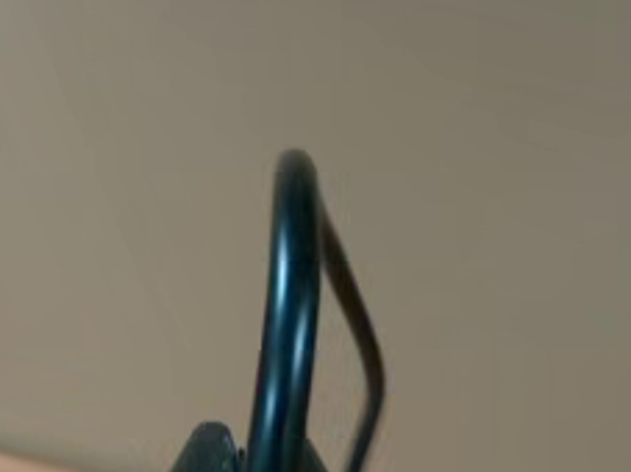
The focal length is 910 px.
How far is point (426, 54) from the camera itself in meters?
0.56

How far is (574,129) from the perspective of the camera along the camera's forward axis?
1.881 ft

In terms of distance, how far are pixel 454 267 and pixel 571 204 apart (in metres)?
0.09

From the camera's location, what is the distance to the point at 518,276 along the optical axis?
2.110 feet

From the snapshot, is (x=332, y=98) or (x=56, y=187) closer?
(x=332, y=98)

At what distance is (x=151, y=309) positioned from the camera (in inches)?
28.89

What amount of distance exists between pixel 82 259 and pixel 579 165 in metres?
0.39

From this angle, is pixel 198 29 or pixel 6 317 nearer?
pixel 198 29

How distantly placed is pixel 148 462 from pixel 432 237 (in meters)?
0.37

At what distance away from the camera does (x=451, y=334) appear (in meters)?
0.68

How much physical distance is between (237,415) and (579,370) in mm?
281

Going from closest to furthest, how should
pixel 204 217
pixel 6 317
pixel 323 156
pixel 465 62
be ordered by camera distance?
pixel 465 62 → pixel 323 156 → pixel 204 217 → pixel 6 317

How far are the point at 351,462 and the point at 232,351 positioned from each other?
5.40 inches

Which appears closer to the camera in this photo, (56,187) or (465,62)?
(465,62)

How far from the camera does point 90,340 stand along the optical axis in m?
0.77

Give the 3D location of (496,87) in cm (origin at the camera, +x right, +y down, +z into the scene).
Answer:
(11.2, -9.4, 56.7)

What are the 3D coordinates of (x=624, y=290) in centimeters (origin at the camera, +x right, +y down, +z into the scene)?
(20.7, 3.5, 63.2)

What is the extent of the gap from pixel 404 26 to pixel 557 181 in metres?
0.14

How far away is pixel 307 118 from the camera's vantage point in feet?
1.99

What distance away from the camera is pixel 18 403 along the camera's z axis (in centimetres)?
83.3

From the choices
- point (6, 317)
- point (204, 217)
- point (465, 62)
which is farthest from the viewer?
point (6, 317)

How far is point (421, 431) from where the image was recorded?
0.74 m

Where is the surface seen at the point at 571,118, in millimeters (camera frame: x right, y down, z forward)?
(159, -75, 569)
